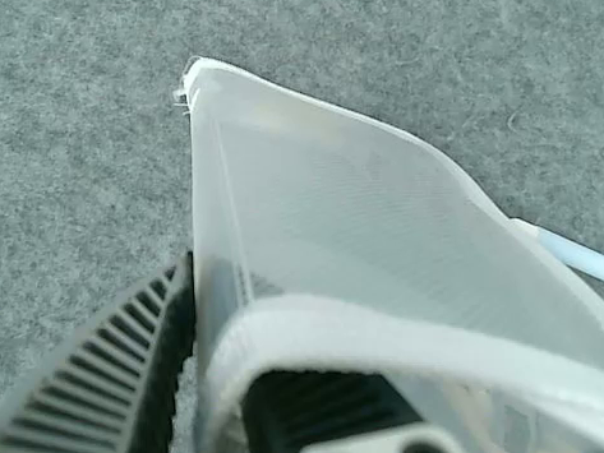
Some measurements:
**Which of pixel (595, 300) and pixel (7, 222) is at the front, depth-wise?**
Pixel (7, 222).

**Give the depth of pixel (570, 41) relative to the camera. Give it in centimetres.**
30.6 centimetres.

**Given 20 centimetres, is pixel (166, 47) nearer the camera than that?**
No.

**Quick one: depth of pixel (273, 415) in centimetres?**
9.1 centimetres.

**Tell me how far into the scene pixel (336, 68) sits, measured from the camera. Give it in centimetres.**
27.7 centimetres.

